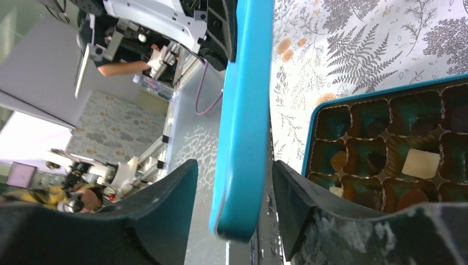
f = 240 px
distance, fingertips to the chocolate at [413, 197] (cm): 18.6
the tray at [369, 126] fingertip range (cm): 20.0
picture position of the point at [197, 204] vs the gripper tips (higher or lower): lower
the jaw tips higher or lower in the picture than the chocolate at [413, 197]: higher
